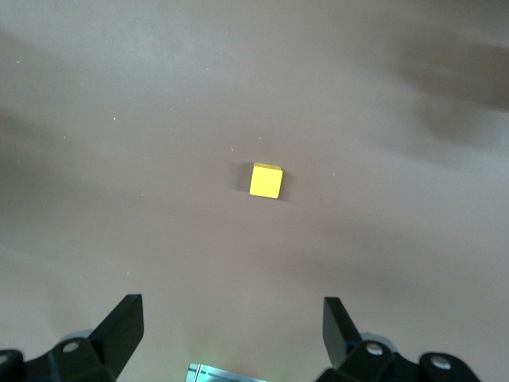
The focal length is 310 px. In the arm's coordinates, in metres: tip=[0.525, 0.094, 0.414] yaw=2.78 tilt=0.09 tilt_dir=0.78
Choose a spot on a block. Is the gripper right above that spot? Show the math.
Block: at (267, 180)
Going straight down, the gripper lands at: (256, 183)
Error right in the image ≈ 0.020 m
Error up in the image ≈ 0.006 m
Image right, in the arm's axes = (cos(yaw), sin(yaw)) = (cos(2.78), sin(2.78)) = (-0.935, 0.354)
Image up, in the arm's axes = (-sin(yaw), cos(yaw)) = (-0.354, -0.935)
Move = error right × image right + error up × image up = 0.020 × (-0.935, 0.354) + 0.006 × (-0.354, -0.935) = (-0.021, 0.001) m
Target = tip + move = (0.525, 0.094) + (-0.021, 0.001) = (0.504, 0.095) m
Distance to move = √((-0.021)² + 0.001²) = 0.021 m
Lined up (within 0.02 m)? 0.021 ≥ 0.02, so no
